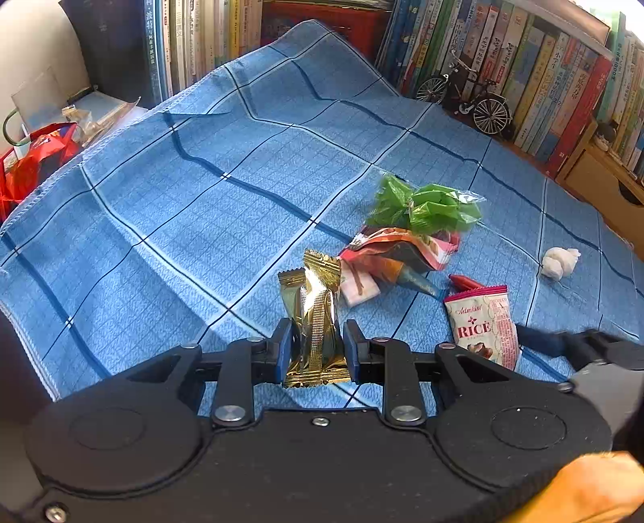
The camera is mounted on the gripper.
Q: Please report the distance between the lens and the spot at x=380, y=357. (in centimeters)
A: 9.9
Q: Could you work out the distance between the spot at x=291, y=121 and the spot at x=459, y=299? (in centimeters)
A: 27.6
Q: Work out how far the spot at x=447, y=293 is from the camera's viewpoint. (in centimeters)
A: 22.9
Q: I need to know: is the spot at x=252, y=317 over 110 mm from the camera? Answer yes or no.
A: yes
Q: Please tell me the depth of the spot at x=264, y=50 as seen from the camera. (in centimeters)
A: 33.6
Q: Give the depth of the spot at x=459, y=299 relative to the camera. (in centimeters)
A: 22.0
